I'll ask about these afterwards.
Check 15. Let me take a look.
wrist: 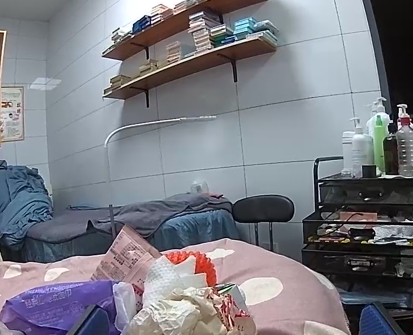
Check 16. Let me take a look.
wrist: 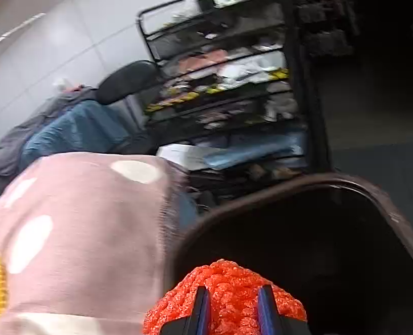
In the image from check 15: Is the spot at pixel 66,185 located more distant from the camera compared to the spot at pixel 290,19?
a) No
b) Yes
b
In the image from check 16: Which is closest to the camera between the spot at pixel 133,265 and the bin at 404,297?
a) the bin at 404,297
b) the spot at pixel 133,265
a
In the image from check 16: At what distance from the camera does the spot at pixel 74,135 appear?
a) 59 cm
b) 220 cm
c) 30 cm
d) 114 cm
d
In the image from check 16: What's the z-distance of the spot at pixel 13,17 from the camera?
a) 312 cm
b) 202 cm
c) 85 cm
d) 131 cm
d
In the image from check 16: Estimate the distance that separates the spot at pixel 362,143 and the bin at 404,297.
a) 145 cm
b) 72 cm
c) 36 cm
a
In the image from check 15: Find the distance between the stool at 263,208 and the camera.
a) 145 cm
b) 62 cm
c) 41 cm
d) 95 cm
a
